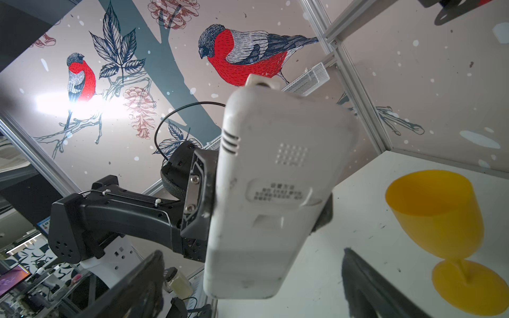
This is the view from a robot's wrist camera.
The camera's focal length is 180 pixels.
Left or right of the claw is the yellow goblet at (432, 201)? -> right
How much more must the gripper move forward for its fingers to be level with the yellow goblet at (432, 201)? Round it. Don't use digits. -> five inches
